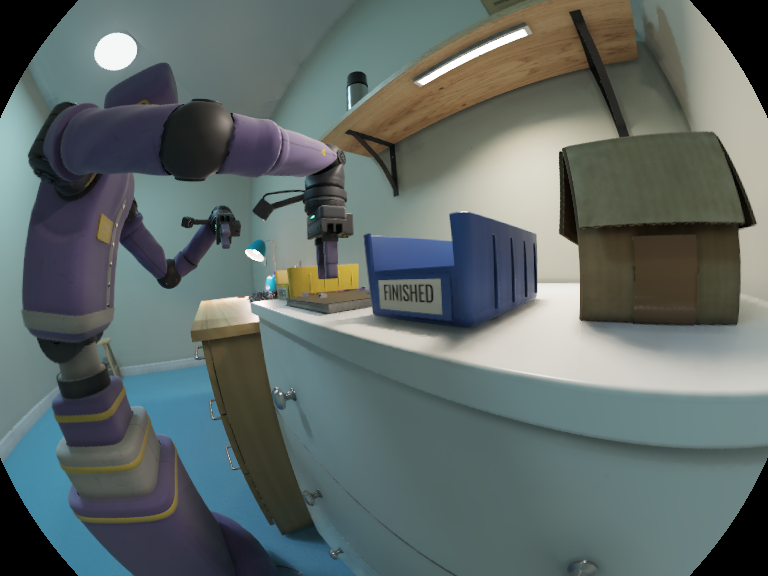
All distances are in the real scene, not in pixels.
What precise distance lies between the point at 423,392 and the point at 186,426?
174.6 cm

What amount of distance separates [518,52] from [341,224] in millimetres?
501

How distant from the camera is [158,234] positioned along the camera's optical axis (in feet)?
6.087

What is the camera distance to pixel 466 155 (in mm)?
563

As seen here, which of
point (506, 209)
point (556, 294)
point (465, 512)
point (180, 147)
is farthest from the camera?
point (506, 209)

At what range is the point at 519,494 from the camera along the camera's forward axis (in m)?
0.086

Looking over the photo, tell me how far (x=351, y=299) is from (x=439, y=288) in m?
0.138

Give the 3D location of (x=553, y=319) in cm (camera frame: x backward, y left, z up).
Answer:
(-15.2, -12.1, -2.2)

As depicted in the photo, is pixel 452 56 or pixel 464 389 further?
pixel 452 56

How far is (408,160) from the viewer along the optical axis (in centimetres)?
71.5

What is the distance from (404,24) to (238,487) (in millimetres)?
2020

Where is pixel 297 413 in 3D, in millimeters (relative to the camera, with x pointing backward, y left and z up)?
(-339, 132, -192)

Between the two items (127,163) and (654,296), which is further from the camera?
(127,163)

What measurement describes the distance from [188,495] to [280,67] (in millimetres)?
2458

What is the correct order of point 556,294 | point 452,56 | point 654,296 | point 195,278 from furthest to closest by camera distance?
point 195,278
point 452,56
point 556,294
point 654,296

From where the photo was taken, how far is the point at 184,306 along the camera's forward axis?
2.076m

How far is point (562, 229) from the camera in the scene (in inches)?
5.56

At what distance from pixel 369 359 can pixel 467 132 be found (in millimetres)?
638

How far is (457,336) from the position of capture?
142mm

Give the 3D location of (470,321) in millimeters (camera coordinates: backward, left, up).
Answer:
(-155, -55, -21)

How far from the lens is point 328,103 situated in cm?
107.4

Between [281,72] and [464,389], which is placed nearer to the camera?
[464,389]

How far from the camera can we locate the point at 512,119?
447 mm
